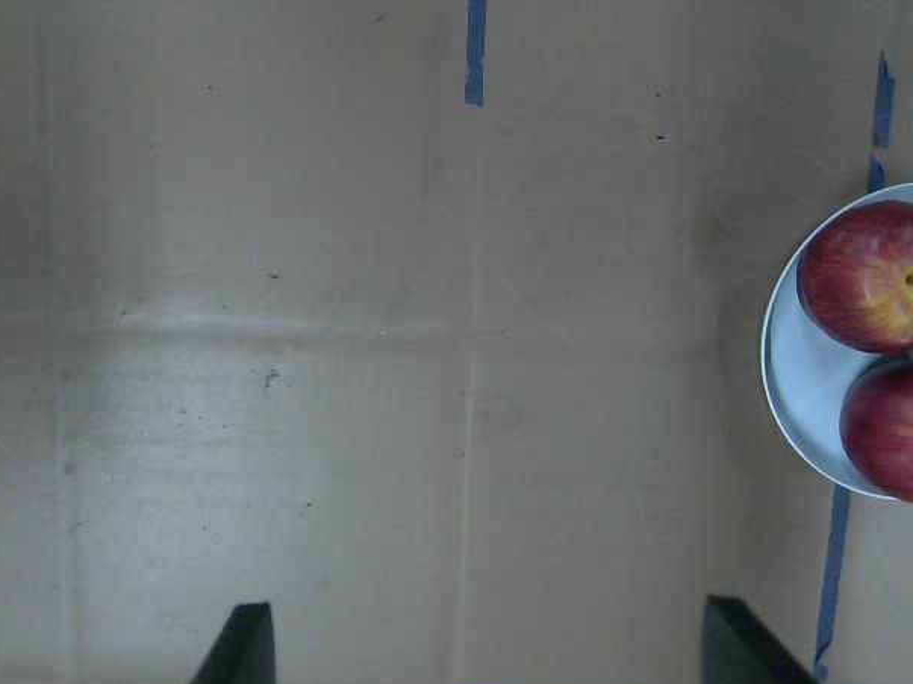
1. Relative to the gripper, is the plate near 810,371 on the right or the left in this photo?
Right
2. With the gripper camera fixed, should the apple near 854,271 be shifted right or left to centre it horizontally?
Left
